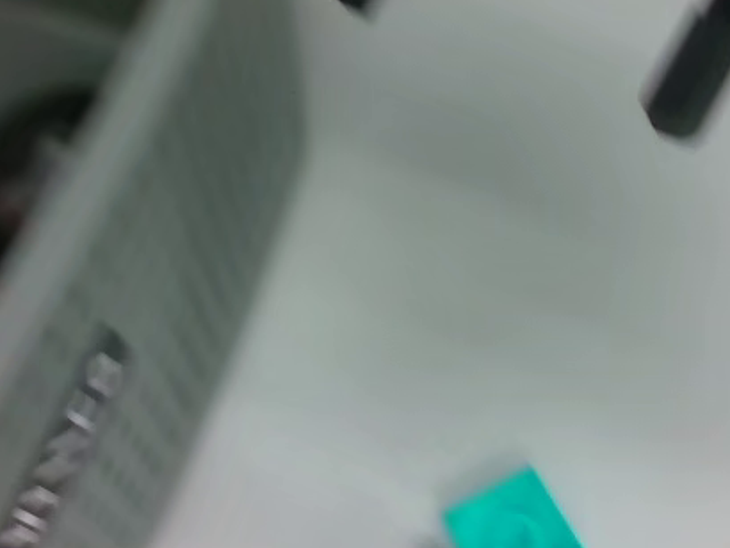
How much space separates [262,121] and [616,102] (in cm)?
14.4

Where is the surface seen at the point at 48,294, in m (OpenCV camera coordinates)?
(-0.058, 0.004, 0.199)

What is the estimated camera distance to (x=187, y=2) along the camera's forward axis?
0.226 m

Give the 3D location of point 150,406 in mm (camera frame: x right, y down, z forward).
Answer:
(-55, 34, 281)

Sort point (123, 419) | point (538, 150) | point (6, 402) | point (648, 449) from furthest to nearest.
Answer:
point (538, 150) > point (648, 449) > point (123, 419) > point (6, 402)

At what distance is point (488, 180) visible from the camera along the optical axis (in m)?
0.382

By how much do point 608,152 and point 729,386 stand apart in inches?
3.68

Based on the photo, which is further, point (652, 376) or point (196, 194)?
point (652, 376)

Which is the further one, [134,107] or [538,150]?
[538,150]

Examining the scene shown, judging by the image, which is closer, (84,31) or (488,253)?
(488,253)

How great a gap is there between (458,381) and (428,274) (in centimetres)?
4.0

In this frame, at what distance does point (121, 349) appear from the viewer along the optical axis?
0.830 feet

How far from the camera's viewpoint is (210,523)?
332 millimetres

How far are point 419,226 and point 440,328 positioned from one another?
3.9cm

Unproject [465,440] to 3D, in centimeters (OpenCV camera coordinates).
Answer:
(3.2, 5.3, 34.1)

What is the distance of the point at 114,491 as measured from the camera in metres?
0.274

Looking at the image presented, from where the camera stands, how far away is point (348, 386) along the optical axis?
0.351 metres

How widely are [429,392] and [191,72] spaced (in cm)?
14.3

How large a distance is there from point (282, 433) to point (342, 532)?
0.037 metres

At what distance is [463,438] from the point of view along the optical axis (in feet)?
1.119

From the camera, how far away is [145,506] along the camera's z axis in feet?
0.982

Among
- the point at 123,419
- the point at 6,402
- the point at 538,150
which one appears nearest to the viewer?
the point at 6,402

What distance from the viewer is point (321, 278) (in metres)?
0.368
